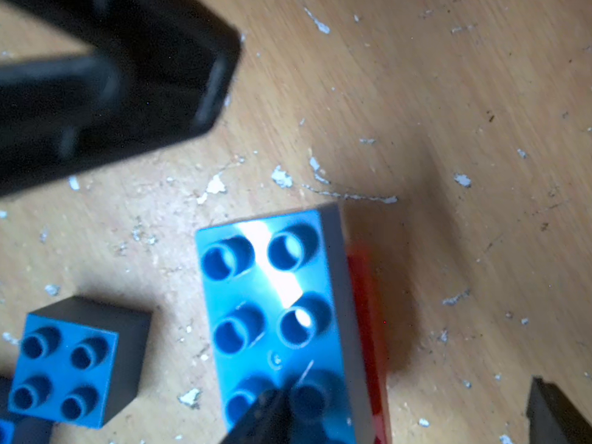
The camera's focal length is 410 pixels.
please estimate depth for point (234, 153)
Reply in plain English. It's roughly 0.165 metres from the lens.
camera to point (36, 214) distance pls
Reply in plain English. Around 0.187 metres.
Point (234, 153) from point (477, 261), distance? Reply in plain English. That's roughly 0.101 metres.
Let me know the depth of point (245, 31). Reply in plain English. Close to 0.160 metres.
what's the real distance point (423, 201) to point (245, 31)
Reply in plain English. That's roughly 0.091 metres.
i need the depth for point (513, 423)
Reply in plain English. Around 0.150 metres.
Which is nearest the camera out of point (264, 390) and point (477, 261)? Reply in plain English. It's point (264, 390).
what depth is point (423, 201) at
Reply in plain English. Point (423, 201) sits about 0.149 metres away.
